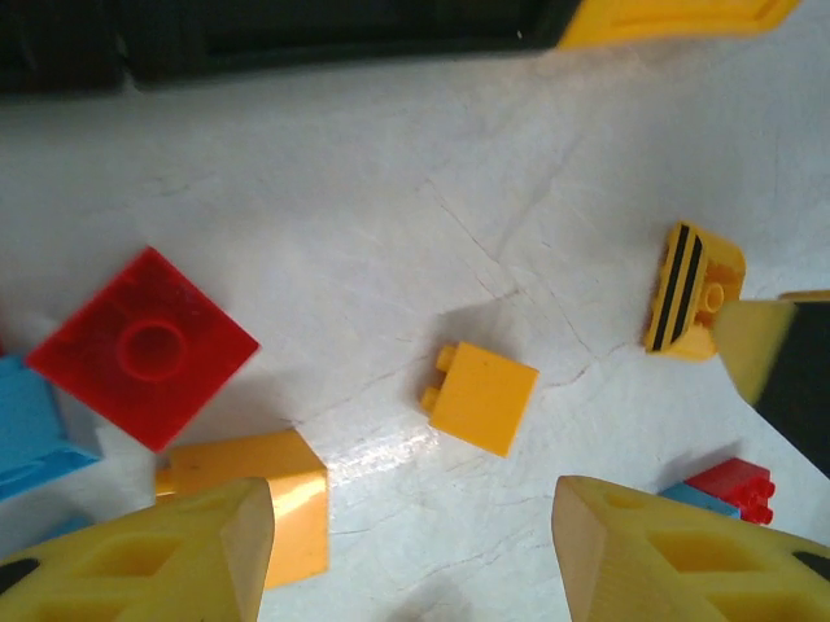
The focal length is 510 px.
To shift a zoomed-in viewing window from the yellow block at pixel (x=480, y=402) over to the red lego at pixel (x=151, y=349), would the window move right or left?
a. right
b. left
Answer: b.
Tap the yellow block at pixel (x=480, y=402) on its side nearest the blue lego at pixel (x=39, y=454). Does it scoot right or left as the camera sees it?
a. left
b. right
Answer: b.
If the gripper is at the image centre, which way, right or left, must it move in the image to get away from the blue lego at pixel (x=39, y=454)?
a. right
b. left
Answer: a.
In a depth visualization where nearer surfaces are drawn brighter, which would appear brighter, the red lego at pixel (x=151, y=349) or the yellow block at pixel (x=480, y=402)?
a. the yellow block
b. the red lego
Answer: b.
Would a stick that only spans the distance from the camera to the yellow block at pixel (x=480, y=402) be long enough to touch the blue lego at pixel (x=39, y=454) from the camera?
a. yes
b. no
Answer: a.
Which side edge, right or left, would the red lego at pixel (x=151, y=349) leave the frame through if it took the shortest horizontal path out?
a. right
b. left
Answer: b.
